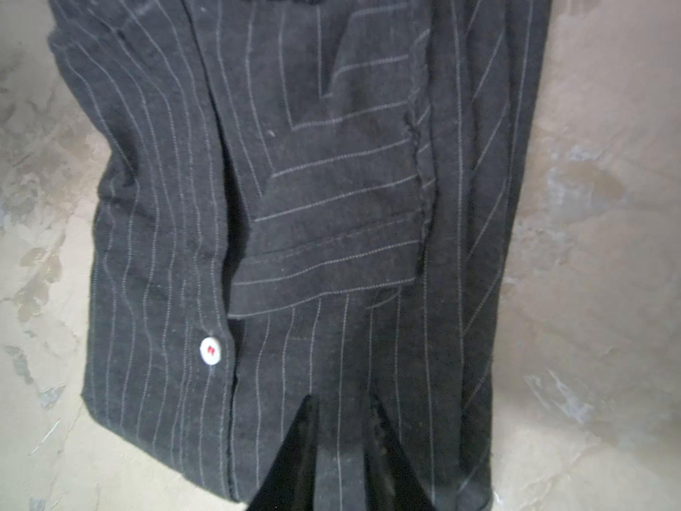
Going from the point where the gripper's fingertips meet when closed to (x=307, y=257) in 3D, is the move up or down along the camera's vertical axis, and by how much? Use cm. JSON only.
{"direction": "up", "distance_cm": 4.9}

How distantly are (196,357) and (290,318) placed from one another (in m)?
0.051

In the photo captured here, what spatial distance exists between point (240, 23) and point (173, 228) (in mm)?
83

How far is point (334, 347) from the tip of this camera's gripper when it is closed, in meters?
0.022

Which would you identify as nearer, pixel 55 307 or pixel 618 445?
pixel 618 445

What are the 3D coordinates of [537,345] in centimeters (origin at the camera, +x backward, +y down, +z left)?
(-12.0, 3.5, -8.2)

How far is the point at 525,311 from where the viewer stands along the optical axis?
0.399ft

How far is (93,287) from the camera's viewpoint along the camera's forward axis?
0.493ft

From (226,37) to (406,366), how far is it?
0.125 metres

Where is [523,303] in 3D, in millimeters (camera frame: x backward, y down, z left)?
(-122, 19, -78)

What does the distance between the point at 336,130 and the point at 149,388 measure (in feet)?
0.467

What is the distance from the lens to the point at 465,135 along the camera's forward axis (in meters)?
0.096

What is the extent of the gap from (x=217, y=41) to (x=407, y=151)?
0.251 ft

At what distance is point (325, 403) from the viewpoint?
11.0cm

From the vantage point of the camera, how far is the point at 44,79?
0.225 metres

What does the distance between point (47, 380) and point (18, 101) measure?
8.29 inches

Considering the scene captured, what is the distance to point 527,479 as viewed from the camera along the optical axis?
11.8cm

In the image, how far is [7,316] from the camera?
0.221 metres

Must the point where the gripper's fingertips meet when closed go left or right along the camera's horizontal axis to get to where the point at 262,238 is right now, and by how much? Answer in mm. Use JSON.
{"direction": "left", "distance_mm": 28}

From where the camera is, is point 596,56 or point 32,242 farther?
point 32,242

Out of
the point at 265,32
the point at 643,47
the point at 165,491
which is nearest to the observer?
the point at 265,32

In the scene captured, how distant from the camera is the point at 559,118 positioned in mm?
122

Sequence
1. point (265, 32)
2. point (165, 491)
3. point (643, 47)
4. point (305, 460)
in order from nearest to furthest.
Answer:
point (305, 460) → point (265, 32) → point (643, 47) → point (165, 491)

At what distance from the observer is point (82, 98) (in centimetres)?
12.7

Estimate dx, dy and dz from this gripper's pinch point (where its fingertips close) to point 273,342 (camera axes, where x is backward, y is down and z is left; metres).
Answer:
(-0.024, -0.016, 0.027)

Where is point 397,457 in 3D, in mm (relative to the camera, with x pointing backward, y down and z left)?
(-68, 45, -13)
